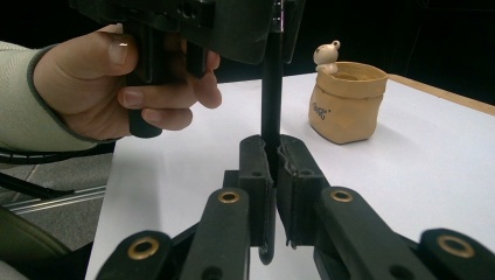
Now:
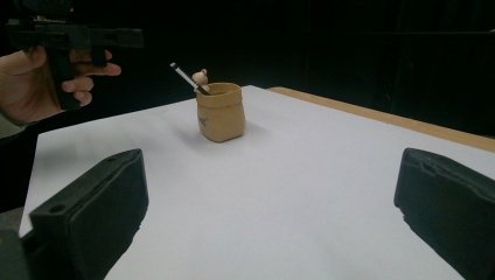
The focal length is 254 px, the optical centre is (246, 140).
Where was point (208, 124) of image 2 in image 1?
[329, 117]
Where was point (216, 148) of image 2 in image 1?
[337, 153]
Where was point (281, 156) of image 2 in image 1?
[446, 188]
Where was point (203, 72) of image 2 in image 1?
[335, 46]
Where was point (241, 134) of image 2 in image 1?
[367, 138]
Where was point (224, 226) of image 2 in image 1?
out of view
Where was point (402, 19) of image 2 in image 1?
out of view
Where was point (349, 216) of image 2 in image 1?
out of view
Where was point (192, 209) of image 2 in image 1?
hidden
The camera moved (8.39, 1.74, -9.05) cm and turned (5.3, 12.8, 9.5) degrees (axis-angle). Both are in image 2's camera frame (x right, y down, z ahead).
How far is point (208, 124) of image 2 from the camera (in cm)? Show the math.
Match in image 1: (329, 117)
Lens distortion: small
Corrected for the turn = (329, 117) rotated by (-5.3, -12.8, -9.5) degrees = (267, 133)
Shift in x = 267 - 208 = 59 px
Pixels from centre = 267 - 246 = 21 px
Depth = (focal length * move right - pixels from centre * move ahead) / shift = (254 * 8.39 - 21 * (-9.05)) / 59 = (2131.06 - (-190.05)) / 59 = 2321.11 / 59 = 39.3 cm
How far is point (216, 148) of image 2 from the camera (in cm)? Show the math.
Match in image 1: (337, 153)
Lens distortion: small
Corrected for the turn = (337, 153) rotated by (-5.3, -12.8, -9.5) degrees = (280, 165)
Shift in x = 280 - 216 = 64 px
Pixels from centre = 280 - 246 = 34 px
Depth = (focal length * move right - pixels from centre * move ahead) / shift = (254 * 8.39 - 34 * (-9.05)) / 64 = (2131.06 - (-307.7)) / 64 = 2438.76 / 64 = 38.1 cm
